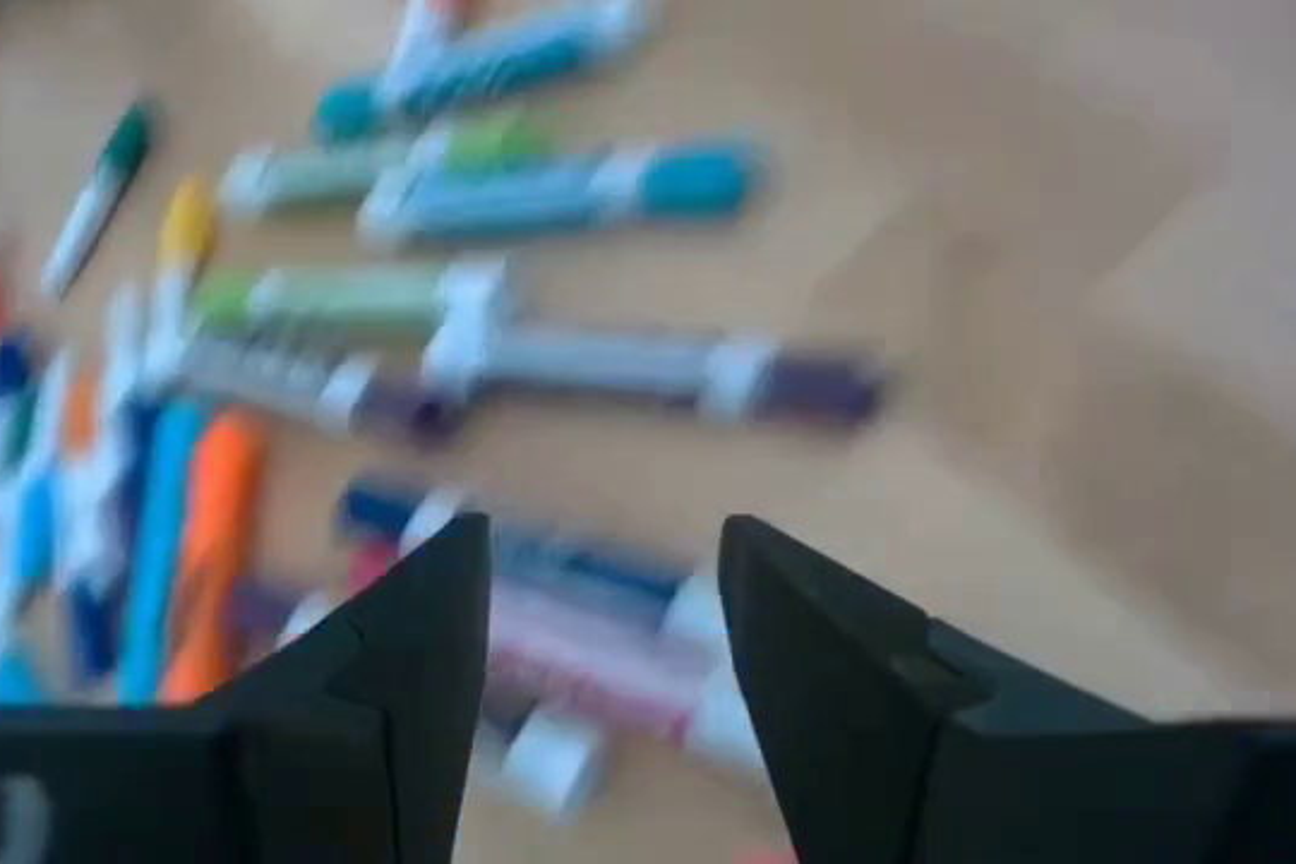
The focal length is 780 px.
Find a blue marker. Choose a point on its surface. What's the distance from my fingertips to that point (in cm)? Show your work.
Where the fingertips would meet: at (612, 560), depth: about 10.9 cm
Blue marker: at (680, 181), depth: about 21.6 cm
Forward = object depth - fingertip depth = 21.6 - 10.9 = 10.7 cm
Right of the fingertips: about 2.9 cm
Down from the fingertips: about -8.7 cm
Total distance = sqrt(forward^2 + right^2 + down^2) = sqrt(10.7^2 + 2.9^2 + (-8.7)^2) = 14.1 cm
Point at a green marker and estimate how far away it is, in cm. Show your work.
Pixel: (126, 147)
Edge pixels: (44, 292), (150, 107)
Span in the image = sqrt((150 - 44)^2 + (292 - 107)^2) = 213 px
Actual span: about 9.4 cm
Distance from the camera = focal length * actual span / span in the image = 780 * 9.4 / 213 = 34.4 cm
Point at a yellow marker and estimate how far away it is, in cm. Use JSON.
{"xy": [190, 214], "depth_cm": 31.0}
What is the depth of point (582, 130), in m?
0.255
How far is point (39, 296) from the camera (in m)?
0.341
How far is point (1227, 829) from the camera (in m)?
0.039
